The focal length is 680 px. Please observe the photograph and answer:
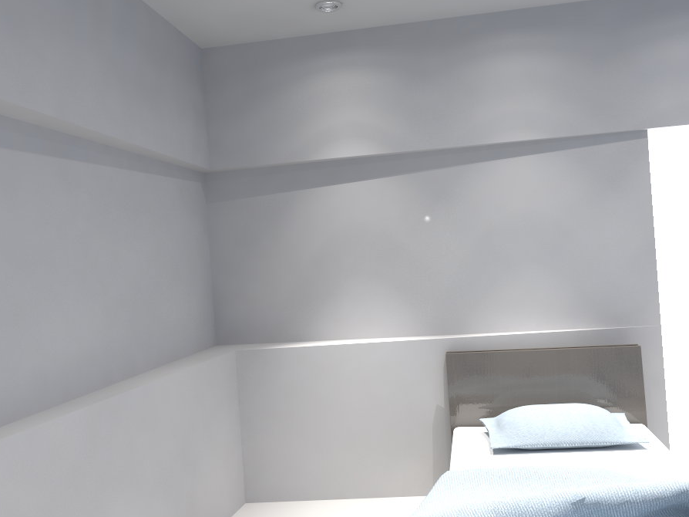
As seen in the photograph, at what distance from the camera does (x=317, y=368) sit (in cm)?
399

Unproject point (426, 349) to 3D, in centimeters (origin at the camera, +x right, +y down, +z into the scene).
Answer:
(47, 52, 395)

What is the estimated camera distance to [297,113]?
4121mm

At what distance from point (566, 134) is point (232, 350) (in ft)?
7.52

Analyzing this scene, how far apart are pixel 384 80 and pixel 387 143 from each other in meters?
0.37

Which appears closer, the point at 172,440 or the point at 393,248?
the point at 172,440

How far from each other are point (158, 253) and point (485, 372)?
74.8 inches

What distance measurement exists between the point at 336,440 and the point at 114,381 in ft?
4.68

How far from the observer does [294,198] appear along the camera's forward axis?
4.23 meters

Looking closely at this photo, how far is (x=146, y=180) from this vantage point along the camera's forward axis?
3544 millimetres

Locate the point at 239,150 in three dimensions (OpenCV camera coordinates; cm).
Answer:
(-65, -66, 418)

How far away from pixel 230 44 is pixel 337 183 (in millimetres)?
1076

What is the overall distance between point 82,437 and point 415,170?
2.40 metres

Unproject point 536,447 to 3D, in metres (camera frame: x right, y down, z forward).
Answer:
(0.90, 0.88, 3.22)

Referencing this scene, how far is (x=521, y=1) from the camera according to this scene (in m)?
3.81

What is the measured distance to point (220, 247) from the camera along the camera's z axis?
170 inches

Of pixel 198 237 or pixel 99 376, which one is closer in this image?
pixel 99 376

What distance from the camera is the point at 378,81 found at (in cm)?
405

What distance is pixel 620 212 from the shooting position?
153 inches

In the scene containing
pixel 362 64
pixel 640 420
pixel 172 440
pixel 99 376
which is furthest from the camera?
pixel 362 64

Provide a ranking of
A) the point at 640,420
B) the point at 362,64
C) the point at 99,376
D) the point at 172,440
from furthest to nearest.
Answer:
the point at 362,64 > the point at 640,420 > the point at 172,440 > the point at 99,376

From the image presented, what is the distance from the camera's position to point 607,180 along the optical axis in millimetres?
3896

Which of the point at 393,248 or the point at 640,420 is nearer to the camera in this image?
the point at 640,420
